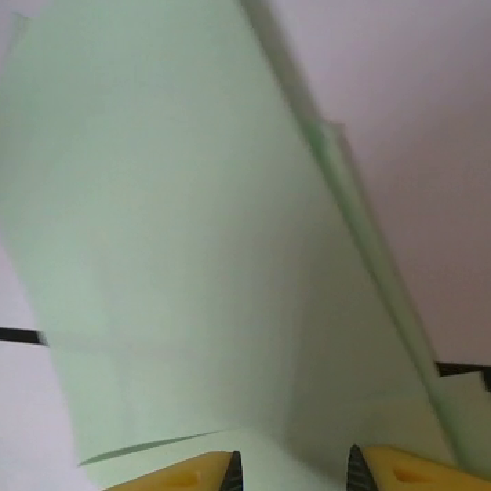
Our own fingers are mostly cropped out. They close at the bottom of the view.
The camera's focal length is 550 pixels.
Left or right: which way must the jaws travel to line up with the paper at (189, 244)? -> Left.
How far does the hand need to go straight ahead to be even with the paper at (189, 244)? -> 33 millimeters.
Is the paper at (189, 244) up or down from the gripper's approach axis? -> Up.
